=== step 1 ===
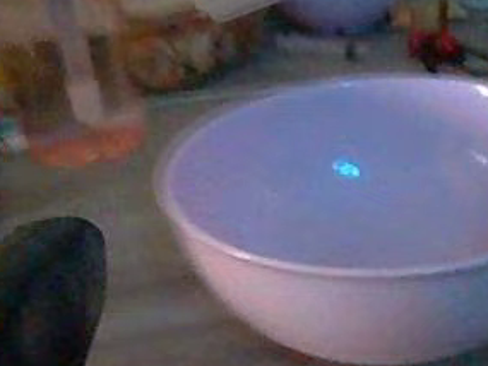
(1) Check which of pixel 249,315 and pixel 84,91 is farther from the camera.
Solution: Pixel 84,91.
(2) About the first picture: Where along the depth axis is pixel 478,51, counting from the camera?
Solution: 468 mm.
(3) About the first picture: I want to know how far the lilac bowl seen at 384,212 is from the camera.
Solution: 273 mm.
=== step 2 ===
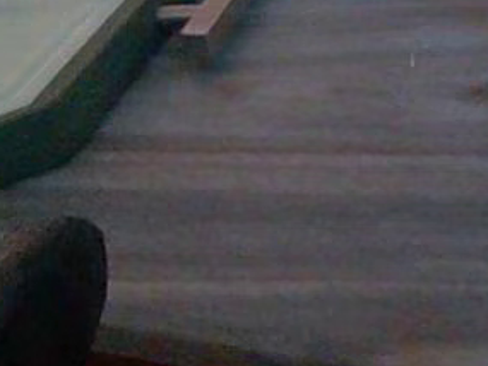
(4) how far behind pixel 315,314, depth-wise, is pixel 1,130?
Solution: 43 mm.
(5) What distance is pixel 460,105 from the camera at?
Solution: 229 mm.
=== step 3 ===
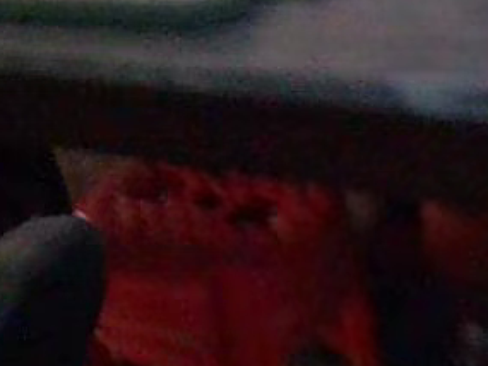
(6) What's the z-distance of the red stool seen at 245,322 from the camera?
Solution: 599 mm.
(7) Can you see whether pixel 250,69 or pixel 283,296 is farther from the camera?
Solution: Pixel 283,296.
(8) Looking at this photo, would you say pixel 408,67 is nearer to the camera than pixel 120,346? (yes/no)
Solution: Yes.
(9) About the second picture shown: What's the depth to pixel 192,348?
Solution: 175 mm.
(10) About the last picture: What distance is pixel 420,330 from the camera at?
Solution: 921 mm.
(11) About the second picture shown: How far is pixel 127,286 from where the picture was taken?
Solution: 188 mm.
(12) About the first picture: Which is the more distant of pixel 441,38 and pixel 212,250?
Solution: Pixel 441,38.
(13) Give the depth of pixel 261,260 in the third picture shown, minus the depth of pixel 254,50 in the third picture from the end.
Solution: 96 mm.
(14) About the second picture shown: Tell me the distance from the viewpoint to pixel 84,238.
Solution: 97 mm.
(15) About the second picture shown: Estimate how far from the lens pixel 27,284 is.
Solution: 77 mm.
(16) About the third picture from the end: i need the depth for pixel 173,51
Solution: 456 mm.
